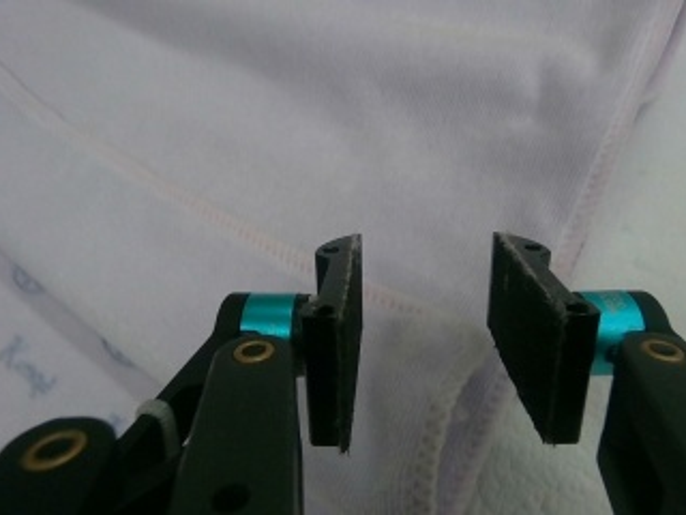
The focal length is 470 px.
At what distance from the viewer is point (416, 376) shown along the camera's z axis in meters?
0.105

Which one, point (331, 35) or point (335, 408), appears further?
point (331, 35)

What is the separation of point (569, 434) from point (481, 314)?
0.043 meters

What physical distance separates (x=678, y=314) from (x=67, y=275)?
0.616ft

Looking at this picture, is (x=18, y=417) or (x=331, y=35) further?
(x=331, y=35)

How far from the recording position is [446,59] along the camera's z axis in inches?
6.06

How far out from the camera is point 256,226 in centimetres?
15.2

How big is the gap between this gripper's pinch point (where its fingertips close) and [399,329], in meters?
0.013

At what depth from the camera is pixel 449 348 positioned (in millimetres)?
107

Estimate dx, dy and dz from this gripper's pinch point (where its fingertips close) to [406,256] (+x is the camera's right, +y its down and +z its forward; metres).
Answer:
(0.000, -0.007, 0.015)

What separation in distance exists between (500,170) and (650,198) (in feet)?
0.151

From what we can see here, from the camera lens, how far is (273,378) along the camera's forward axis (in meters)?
0.063

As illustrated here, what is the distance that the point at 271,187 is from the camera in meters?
0.162

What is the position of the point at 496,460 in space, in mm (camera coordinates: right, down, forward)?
(37, 48, 108)

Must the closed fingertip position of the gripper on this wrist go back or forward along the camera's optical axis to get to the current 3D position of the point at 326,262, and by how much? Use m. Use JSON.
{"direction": "back", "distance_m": 0.021}

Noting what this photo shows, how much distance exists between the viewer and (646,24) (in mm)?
154

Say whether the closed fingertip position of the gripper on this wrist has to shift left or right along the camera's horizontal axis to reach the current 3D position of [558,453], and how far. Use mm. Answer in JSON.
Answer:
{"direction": "right", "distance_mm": 33}

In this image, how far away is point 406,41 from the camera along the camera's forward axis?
0.163 metres

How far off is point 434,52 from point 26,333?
16.2 centimetres

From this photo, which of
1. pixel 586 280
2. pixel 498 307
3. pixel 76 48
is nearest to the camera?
pixel 498 307

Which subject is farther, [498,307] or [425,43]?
[425,43]

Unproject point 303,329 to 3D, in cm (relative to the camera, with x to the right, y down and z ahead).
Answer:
(-0.6, 1.1, 7.2)

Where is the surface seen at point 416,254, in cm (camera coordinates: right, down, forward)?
(2.0, -0.1, 12.6)

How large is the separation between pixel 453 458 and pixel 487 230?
0.058m

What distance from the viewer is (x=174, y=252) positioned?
0.157 m

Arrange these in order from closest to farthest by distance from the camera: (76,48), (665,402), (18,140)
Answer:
(665,402) < (18,140) < (76,48)

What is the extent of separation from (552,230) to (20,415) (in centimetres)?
15.1
